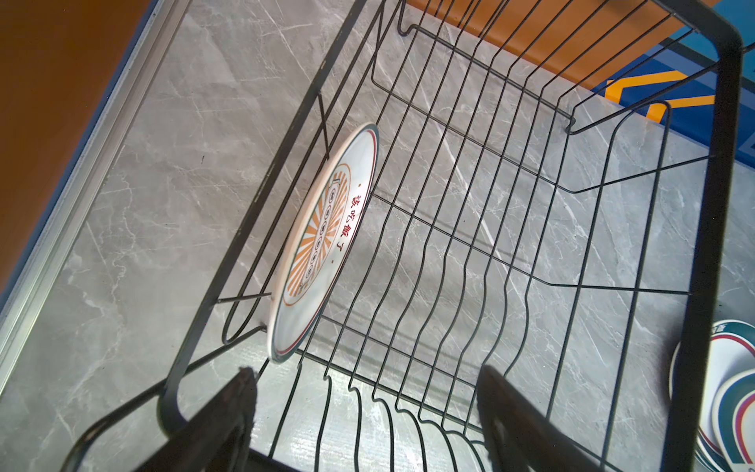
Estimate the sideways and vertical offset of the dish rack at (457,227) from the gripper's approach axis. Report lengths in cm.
11.5 centimeters to the right and 5.5 centimeters down
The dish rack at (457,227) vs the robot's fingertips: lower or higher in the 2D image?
higher
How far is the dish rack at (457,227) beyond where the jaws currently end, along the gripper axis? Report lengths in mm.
around 233 millimeters
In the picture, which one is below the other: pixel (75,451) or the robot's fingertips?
pixel (75,451)
